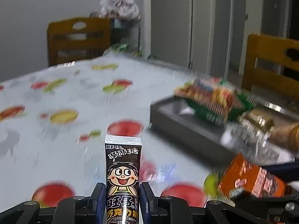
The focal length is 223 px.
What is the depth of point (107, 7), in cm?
130.8
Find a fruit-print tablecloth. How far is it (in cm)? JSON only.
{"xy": [0, 140], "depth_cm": 36.1}
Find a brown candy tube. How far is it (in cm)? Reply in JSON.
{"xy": [122, 187], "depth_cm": 13.5}
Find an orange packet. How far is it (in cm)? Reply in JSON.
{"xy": [249, 184], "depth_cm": 15.5}
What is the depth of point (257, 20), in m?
2.668
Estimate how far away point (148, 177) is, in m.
0.278
